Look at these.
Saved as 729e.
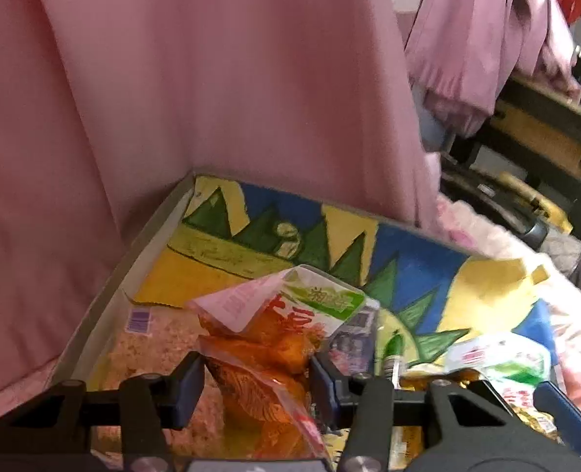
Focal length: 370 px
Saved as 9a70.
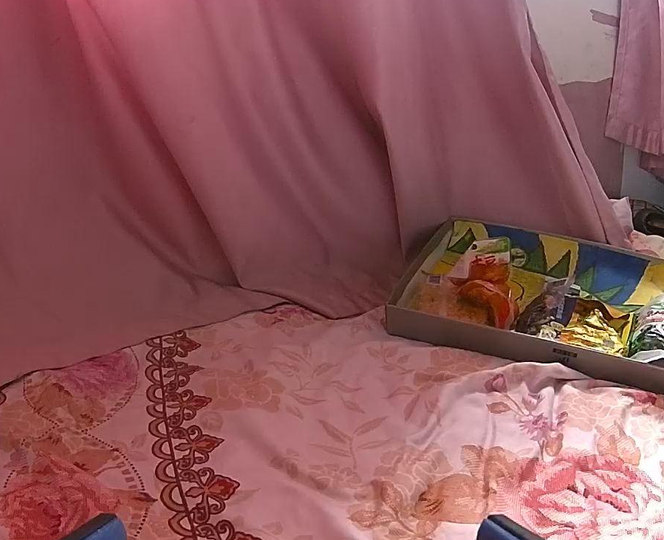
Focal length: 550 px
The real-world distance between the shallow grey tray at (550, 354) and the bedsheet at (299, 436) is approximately 0.260 m.
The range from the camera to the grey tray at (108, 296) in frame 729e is 0.220 m.
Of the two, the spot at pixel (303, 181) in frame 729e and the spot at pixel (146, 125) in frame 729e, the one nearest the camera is the spot at pixel (146, 125) in frame 729e.
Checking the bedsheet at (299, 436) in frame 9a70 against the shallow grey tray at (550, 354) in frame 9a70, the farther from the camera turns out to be the shallow grey tray.
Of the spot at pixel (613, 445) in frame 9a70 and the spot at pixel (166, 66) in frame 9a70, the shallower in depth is the spot at pixel (613, 445) in frame 9a70.
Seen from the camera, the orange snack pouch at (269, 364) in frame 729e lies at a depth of 0.130 m.
